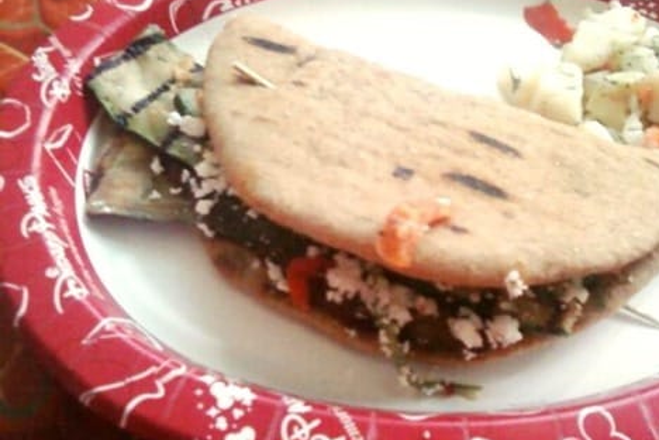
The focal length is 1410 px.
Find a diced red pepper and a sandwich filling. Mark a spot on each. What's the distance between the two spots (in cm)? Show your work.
Diced red pepper: at (409, 229), depth ≈ 43.7 cm
Sandwich filling: at (379, 261), depth ≈ 43.9 cm
Difference in the image plane ≈ 1.4 cm
Depth difference = 43.9 − 43.7 = 0.2 cm
Distance = √(difference in the image plane² + depth difference²) = √(1.4² + 0.2²) = 1.4 cm
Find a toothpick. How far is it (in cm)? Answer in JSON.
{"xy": [645, 318], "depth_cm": 48.8}
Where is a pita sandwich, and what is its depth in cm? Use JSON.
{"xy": [425, 205], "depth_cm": 45.0}
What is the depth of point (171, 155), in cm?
50.4
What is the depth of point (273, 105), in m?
0.492
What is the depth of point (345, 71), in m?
0.521
